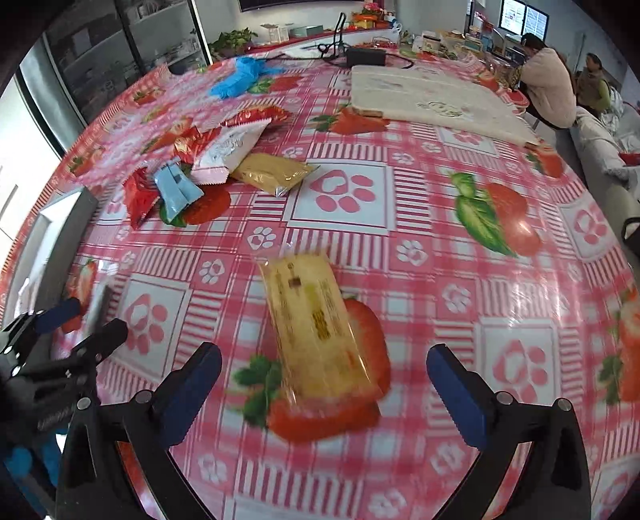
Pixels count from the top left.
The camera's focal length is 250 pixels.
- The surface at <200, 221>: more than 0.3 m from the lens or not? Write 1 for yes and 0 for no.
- 0
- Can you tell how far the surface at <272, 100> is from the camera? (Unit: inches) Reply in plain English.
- The range from the camera to the surface at <272, 100> is 10.1 in.
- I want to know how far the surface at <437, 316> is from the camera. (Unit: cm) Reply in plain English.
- From the viewpoint of this photo, the surface at <437, 316> is 12.6 cm away.
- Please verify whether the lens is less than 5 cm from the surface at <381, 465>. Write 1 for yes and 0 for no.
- 0
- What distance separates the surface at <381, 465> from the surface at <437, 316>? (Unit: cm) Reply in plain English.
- The surface at <437, 316> lies at a distance from the surface at <381, 465> of about 8.6 cm.
